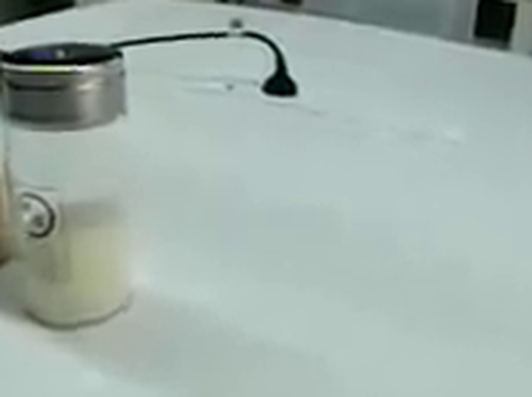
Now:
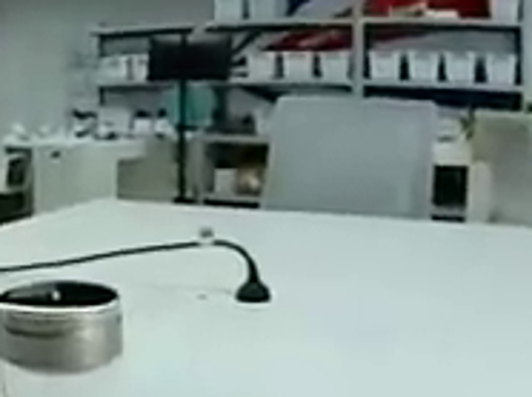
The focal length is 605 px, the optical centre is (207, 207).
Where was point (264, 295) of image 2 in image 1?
[291, 90]
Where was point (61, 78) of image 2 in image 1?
out of view
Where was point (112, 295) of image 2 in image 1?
[116, 53]
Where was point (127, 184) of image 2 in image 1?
out of view
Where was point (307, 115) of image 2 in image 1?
out of view
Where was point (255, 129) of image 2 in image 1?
out of view
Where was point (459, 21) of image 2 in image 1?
out of view
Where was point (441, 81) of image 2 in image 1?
out of view
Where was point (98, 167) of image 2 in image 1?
out of view
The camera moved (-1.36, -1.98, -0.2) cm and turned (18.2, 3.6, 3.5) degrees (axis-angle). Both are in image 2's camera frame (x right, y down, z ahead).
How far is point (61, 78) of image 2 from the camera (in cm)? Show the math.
In image 1: out of view, so can't triangulate
Depth: about 591.2 cm
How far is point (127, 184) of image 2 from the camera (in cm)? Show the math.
In image 1: out of view, so can't triangulate
Depth: about 426.4 cm
